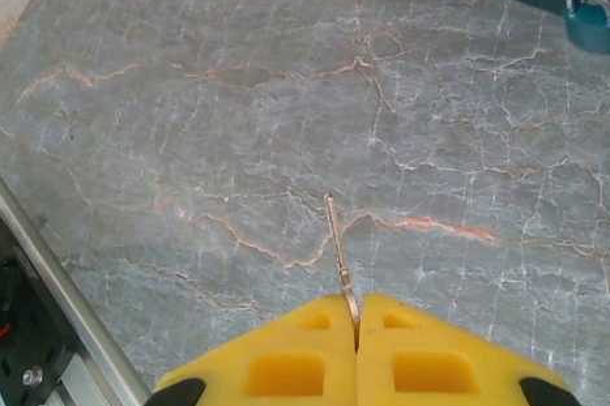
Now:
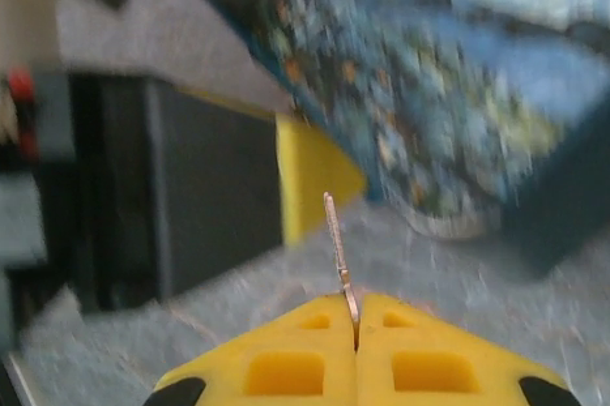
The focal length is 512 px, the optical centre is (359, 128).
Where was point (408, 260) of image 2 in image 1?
[471, 196]
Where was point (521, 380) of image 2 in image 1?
on the gripper
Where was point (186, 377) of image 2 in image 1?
on the gripper
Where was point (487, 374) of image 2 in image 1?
on the gripper
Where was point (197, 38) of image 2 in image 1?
out of view
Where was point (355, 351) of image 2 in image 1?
on the gripper
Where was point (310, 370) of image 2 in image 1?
on the gripper
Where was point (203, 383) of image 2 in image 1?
on the gripper
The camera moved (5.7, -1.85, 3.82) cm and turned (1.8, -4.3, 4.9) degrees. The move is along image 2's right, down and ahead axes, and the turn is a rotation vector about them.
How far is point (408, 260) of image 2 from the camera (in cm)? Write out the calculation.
Same point in image 1: (471, 196)
Lens distortion: small
Without the rotation = (471, 196) rotated by (-1.8, 4.3, -4.9) degrees = (519, 202)
Parallax in x = 519 - 408 = 111 px
Pixels from centre = 519 - 359 = 160 px
Depth = (focal length × move right - pixels from centre × move ahead) / parallax = (512 × 5.7 - 160 × 3.82) / 111 = (2918.4 - 611.2) / 111 = 2307.2 / 111 = 20.8 cm
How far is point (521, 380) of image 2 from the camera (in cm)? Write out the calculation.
Same point in image 1: it moves with the camera, so can't triangulate
Depth by eye ≈ 6.3 cm
